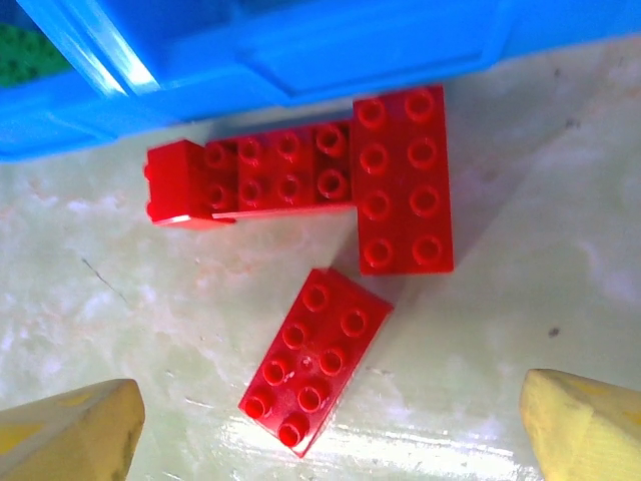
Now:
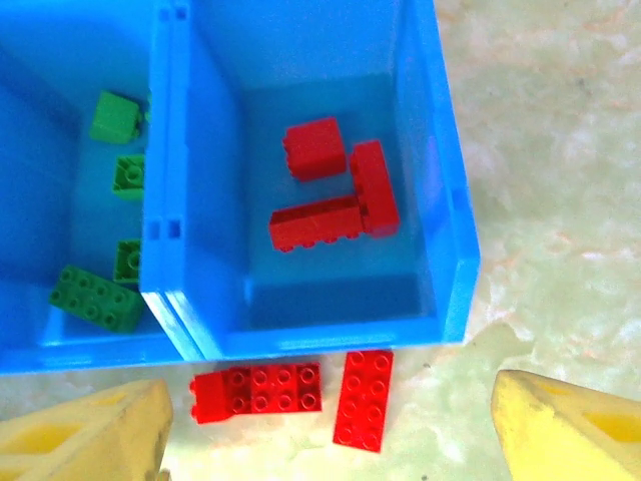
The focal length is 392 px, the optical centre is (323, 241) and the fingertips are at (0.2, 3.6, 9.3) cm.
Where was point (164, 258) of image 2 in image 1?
out of view
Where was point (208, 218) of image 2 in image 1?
out of view
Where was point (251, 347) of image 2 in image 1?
[202, 59]
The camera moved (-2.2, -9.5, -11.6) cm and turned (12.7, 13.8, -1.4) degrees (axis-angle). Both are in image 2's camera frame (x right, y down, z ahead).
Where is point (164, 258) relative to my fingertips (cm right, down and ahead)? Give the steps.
Match in image 1: out of view, so can't triangulate
Estimated depth ≈ 19.4 cm
Right of the camera = (x - centre x) * depth / focal length = (164 - 323) * 19.4 / 392 = -7.9 cm
Down from the camera = (y - centre y) * depth / focal length = (258 - 241) * 19.4 / 392 = 0.8 cm
From the fingertips = (right, down, depth) - fingertips = (-7.9, 0.8, 19.4) - (0.2, 3.6, 9.3) = (-8.1, -2.8, 10.1) cm
Between the fingers? no
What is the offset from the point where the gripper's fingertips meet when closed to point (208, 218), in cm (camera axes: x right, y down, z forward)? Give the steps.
Match in image 1: out of view, so can't triangulate
Estimated depth ≈ 22.9 cm
Right of the camera = (x - centre x) * depth / focal length = (208 - 323) * 22.9 / 392 = -6.7 cm
Down from the camera = (y - centre y) * depth / focal length = (218 - 241) * 22.9 / 392 = -1.3 cm
From the fingertips = (right, down, depth) - fingertips = (-6.7, -1.3, 22.9) - (0.2, 3.6, 9.3) = (-6.9, -4.9, 13.6) cm
Between the fingers? no
